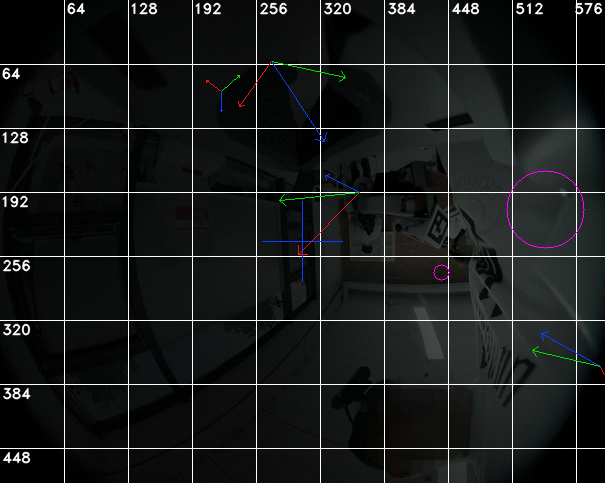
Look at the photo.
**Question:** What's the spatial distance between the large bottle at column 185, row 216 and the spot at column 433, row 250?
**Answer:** 4.05 meters

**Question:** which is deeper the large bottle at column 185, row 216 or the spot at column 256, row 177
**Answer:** the spot at column 256, row 177

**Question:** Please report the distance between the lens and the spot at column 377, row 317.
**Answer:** 2.38 meters

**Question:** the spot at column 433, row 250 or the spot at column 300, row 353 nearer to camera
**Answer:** the spot at column 300, row 353

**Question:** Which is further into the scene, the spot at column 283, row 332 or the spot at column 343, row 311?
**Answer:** the spot at column 343, row 311

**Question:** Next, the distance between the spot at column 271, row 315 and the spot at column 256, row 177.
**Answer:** 1.93 meters

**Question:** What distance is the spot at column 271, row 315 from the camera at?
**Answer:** 1.87 meters

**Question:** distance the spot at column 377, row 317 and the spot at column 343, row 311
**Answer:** 0.72 meters

